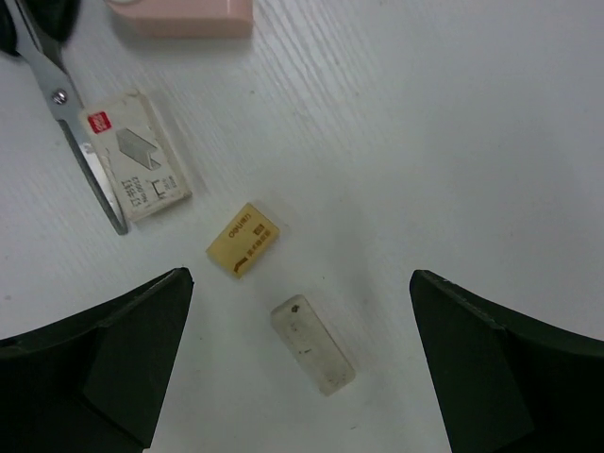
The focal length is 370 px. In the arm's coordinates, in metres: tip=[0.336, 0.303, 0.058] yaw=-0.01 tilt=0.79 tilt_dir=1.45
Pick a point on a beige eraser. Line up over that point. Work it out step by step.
Beige eraser: at (250, 233)
Spot straight below the gripper: (290, 257)
Offset right in the image: about -0.020 m
Offset up in the image: about 0.015 m
Image right, in the arm's axes = (cos(yaw), sin(yaw)) = (cos(-0.01), sin(-0.01)) = (1.000, -0.010)
Image up, in the arm's axes = (-sin(yaw), cos(yaw)) = (0.010, 1.000)
Move = offset right * image right + offset up * image up = -0.020 * (1.000, -0.010) + 0.015 * (0.010, 1.000) = (-0.020, 0.015) m
Goal = tip + move = (0.336, 0.303) + (-0.020, 0.015) = (0.316, 0.318) m
Distance to move = sqrt((-0.020)^2 + 0.015^2) = 0.025 m
Lined up before the move (within 0.02 m)? 0.025 >= 0.02, so no
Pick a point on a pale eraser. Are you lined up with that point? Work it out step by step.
Pale eraser: at (296, 323)
Spot straight below the gripper: (290, 257)
Offset right in the image: about 0.002 m
Offset up in the image: about -0.033 m
Image right, in the arm's axes = (cos(yaw), sin(yaw)) = (cos(-0.01), sin(-0.01)) = (1.000, -0.010)
Image up, in the arm's axes = (-sin(yaw), cos(yaw)) = (0.010, 1.000)
Move = offset right * image right + offset up * image up = 0.002 * (1.000, -0.010) + (-0.033) * (0.010, 1.000) = (0.002, -0.033) m
Goal = tip + move = (0.336, 0.303) + (0.002, -0.033) = (0.338, 0.270) m
Distance to move = sqrt(0.002^2 + (-0.033)^2) = 0.033 m
Lined up (within 0.02 m)? 0.033 >= 0.02, so no
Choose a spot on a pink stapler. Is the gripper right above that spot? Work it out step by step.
Pink stapler: at (154, 18)
Spot straight below the gripper: (290, 257)
Offset right in the image: about -0.060 m
Offset up in the image: about 0.109 m
Image right, in the arm's axes = (cos(yaw), sin(yaw)) = (cos(-0.01), sin(-0.01)) = (1.000, -0.010)
Image up, in the arm's axes = (-sin(yaw), cos(yaw)) = (0.010, 1.000)
Move = offset right * image right + offset up * image up = -0.060 * (1.000, -0.010) + 0.109 * (0.010, 1.000) = (-0.059, 0.110) m
Goal = tip + move = (0.336, 0.303) + (-0.059, 0.110) = (0.277, 0.413) m
Distance to move = sqrt((-0.059)^2 + 0.110^2) = 0.125 m
Lined up (within 0.02 m)? 0.125 >= 0.02, so no
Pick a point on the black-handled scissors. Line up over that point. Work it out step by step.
Black-handled scissors: at (34, 25)
Spot straight below the gripper: (290, 257)
Offset right in the image: about -0.119 m
Offset up in the image: about 0.112 m
Image right, in the arm's axes = (cos(yaw), sin(yaw)) = (cos(-0.01), sin(-0.01)) = (1.000, -0.010)
Image up, in the arm's axes = (-sin(yaw), cos(yaw)) = (0.010, 1.000)
Move = offset right * image right + offset up * image up = -0.119 * (1.000, -0.010) + 0.112 * (0.010, 1.000) = (-0.118, 0.113) m
Goal = tip + move = (0.336, 0.303) + (-0.118, 0.113) = (0.218, 0.416) m
Distance to move = sqrt((-0.118)^2 + 0.113^2) = 0.163 m
Lined up before the move (within 0.02 m)? 0.163 >= 0.02, so no
